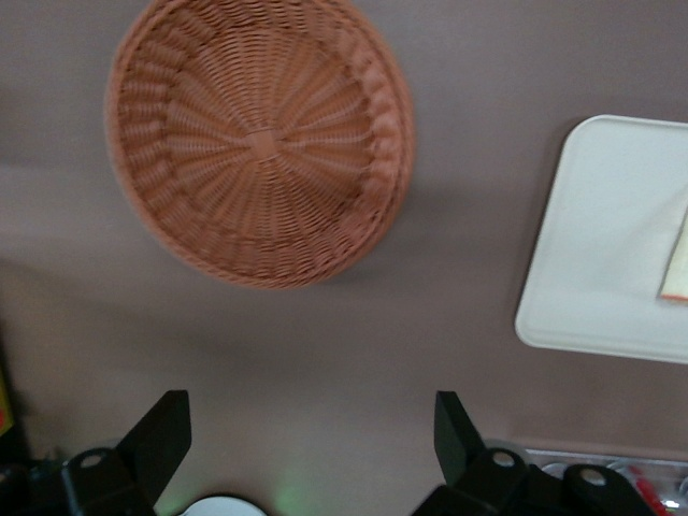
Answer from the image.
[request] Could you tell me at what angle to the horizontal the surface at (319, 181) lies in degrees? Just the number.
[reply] 2
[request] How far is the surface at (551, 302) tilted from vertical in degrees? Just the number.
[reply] 89
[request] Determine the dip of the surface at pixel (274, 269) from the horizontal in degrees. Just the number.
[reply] 55
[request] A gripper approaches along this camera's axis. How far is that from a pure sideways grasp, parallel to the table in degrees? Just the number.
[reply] 70
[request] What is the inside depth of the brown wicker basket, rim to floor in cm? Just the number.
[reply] 4.5
